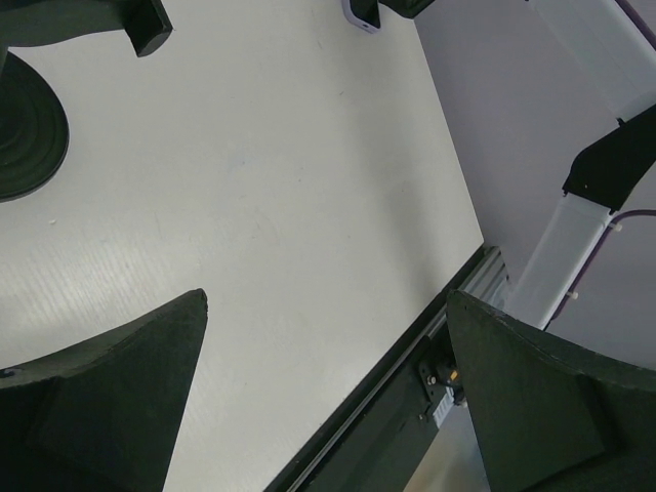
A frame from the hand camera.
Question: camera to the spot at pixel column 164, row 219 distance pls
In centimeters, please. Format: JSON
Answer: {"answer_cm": 35.3}

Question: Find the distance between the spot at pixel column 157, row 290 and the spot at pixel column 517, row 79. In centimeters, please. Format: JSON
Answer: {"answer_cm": 68.7}

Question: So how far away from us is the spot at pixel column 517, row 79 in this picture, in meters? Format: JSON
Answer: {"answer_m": 0.702}

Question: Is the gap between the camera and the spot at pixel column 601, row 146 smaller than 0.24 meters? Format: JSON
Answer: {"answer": false}

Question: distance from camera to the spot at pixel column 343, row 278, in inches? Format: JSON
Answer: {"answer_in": 20.0}

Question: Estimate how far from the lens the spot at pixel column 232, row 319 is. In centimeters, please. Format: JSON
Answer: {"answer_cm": 38.9}

